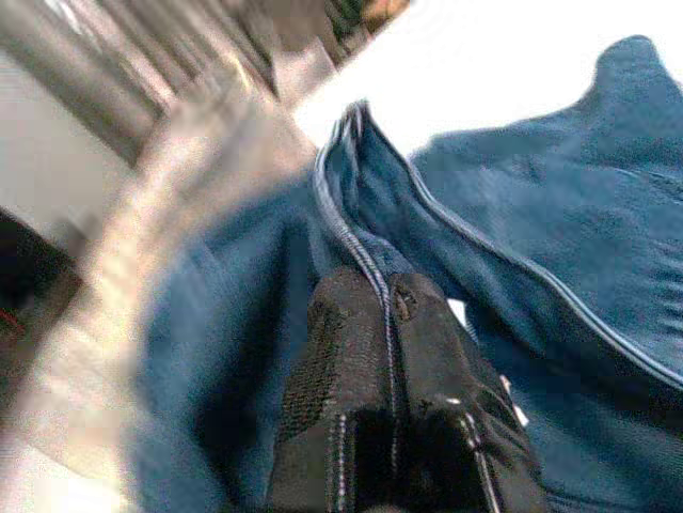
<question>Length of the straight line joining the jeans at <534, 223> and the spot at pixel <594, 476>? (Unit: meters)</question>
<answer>~0.083 m.</answer>
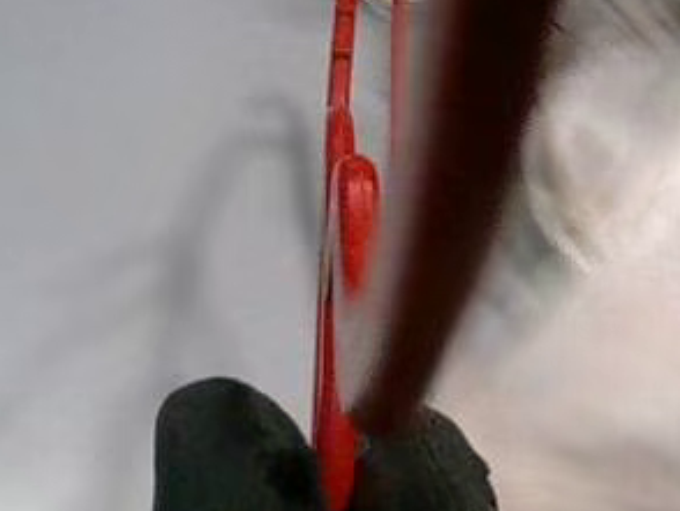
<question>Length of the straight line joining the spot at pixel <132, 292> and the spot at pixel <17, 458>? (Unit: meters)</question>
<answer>~0.060 m.</answer>
